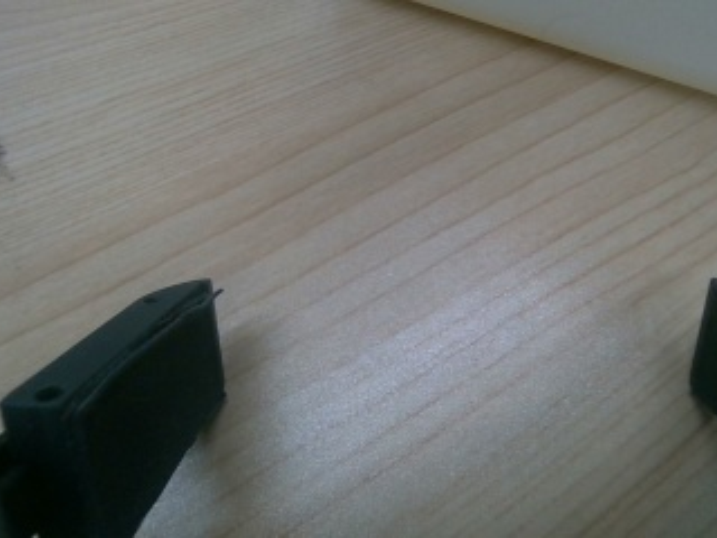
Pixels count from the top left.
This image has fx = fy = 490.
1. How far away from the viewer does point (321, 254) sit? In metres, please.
0.113 m
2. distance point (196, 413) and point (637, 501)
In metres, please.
0.080 m
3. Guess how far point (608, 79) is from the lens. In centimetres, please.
12.9 cm
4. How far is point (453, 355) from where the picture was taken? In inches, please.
3.9 in
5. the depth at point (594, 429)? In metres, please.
0.091 m
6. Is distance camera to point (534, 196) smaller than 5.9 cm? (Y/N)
N
